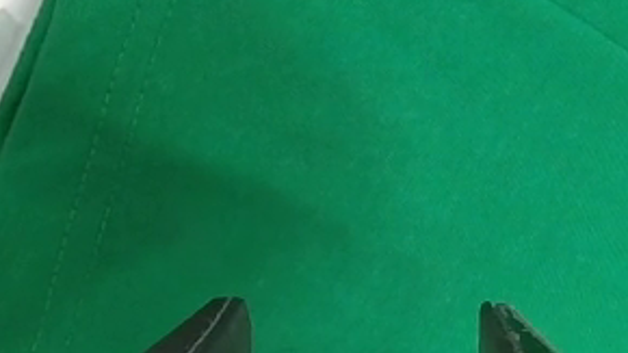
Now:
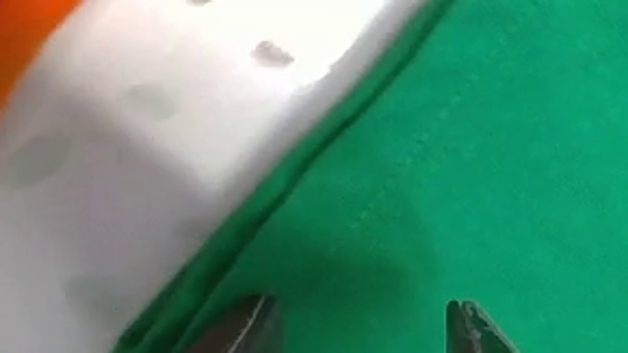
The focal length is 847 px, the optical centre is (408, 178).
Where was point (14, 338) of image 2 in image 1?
out of view
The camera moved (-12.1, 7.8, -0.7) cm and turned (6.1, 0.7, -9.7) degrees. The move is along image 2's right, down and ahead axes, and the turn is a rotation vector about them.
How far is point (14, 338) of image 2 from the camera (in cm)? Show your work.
Same point in image 1: out of view, so can't triangulate
Depth by eye ≈ 13.8 cm
